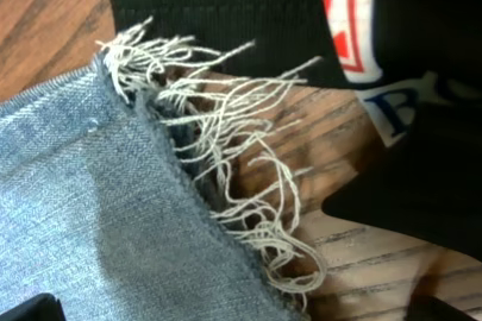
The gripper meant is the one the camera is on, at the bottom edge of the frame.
Is the denim inside 40 mm of the manipulator's finger tips? Answer yes or no. Answer: no
